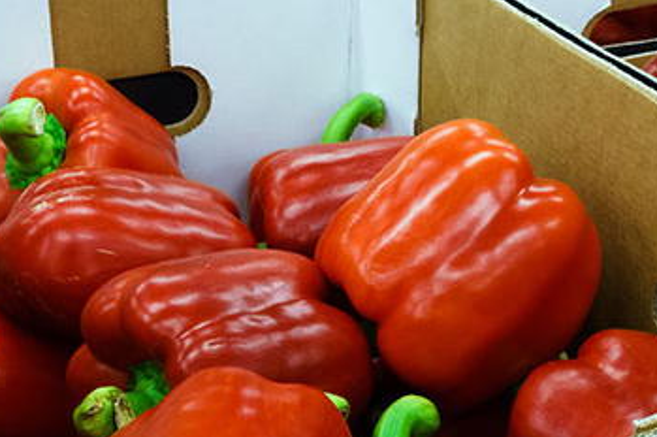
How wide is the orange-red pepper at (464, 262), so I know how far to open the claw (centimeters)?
roughly 9.2 centimeters
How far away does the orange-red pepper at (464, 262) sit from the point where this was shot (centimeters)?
roughly 58.0 centimeters
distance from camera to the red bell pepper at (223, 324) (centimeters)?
roughly 56.8 centimeters
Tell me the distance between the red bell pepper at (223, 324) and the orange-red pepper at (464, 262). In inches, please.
roughly 3.6 inches
